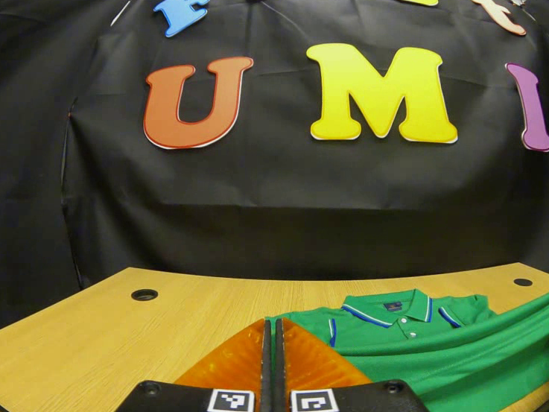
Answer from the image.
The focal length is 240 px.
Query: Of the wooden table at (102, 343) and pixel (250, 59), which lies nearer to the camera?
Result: the wooden table at (102, 343)
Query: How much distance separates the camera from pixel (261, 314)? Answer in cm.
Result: 35.3 cm
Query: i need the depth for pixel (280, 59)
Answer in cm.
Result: 49.8 cm
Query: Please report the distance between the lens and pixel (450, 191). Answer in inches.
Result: 16.7 in
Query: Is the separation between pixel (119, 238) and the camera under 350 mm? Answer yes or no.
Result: no
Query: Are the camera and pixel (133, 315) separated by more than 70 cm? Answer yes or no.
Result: no
